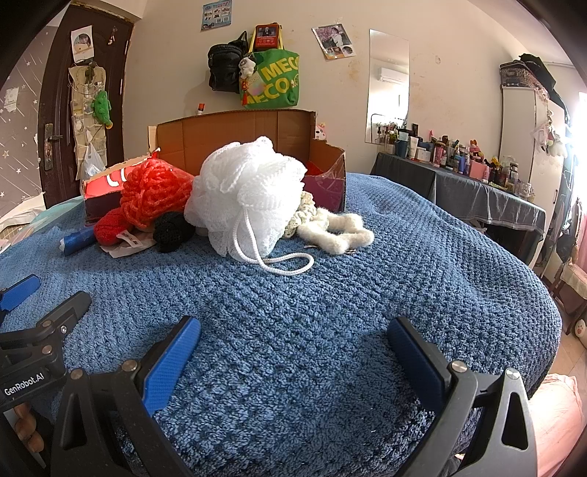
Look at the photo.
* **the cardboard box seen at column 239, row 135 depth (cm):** 42
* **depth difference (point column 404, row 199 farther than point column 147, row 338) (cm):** 24
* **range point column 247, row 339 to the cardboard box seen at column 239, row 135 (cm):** 44
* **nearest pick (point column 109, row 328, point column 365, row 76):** point column 109, row 328
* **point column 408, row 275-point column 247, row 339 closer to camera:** point column 247, row 339
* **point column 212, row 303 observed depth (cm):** 12
